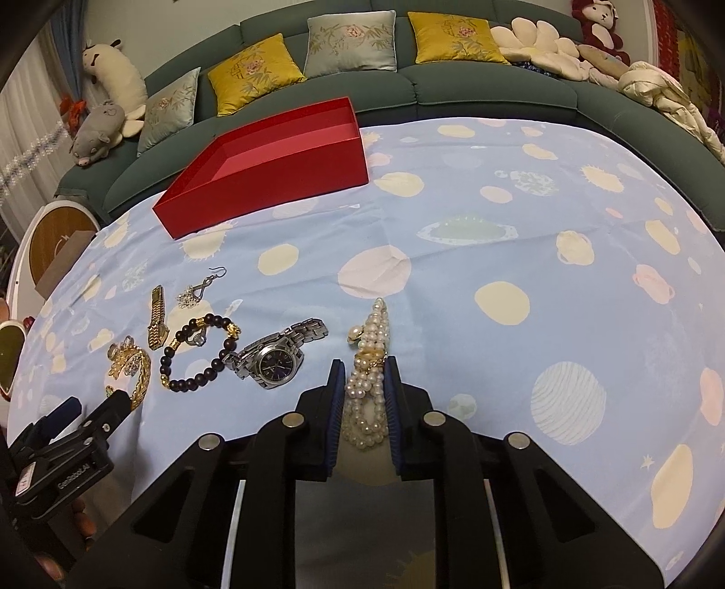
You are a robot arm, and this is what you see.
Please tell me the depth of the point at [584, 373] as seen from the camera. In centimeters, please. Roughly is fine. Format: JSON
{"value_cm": 11}
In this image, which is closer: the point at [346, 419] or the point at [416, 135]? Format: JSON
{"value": "point at [346, 419]"}
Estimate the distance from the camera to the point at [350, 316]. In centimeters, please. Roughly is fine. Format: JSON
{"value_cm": 16}
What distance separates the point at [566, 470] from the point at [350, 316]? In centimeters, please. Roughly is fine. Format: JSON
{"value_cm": 15}
